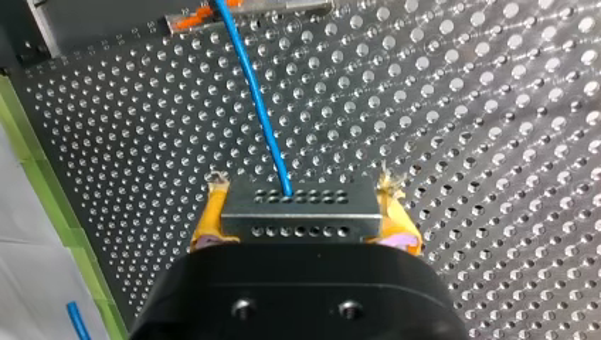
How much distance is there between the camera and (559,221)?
31.1cm

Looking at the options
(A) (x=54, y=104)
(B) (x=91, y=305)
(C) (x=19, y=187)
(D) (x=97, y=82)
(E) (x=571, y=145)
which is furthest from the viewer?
(B) (x=91, y=305)

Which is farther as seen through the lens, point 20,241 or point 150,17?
point 20,241

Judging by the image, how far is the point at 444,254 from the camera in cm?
35.7

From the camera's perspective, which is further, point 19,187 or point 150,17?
point 19,187

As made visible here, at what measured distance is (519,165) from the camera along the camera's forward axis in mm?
307

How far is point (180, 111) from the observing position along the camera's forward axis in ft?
1.311

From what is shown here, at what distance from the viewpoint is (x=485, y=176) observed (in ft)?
1.049

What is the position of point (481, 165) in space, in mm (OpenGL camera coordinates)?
(135, 7, -317)

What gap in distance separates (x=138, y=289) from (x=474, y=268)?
397mm

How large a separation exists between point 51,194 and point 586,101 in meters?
0.555

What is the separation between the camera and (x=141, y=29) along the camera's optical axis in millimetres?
382

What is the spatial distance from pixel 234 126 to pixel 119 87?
12.8 cm

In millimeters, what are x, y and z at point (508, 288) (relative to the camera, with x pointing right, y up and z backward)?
(170, -93, -347)

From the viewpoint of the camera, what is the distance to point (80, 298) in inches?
23.37

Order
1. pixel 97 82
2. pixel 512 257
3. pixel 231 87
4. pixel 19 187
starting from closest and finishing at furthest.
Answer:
pixel 512 257, pixel 231 87, pixel 97 82, pixel 19 187

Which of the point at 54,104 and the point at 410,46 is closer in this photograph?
the point at 410,46

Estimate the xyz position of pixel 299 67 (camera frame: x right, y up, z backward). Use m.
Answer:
(0.000, 0.086, -0.339)

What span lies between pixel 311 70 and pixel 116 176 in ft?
0.863

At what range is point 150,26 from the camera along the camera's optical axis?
377 millimetres

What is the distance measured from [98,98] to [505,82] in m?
0.376

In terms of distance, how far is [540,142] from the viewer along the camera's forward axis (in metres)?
0.296

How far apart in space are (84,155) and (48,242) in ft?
0.575
